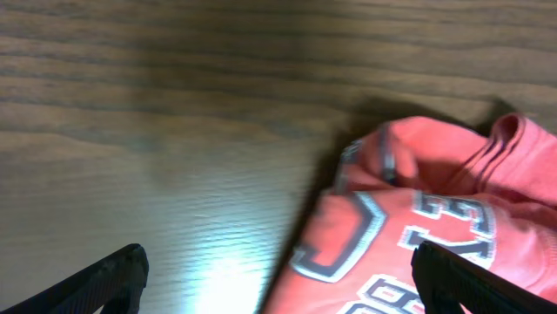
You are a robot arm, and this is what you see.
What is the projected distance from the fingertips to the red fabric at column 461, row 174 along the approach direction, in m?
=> The red fabric at column 461, row 174 is 0.091m ahead.
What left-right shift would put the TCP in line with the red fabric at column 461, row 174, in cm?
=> Around 12.0cm right.
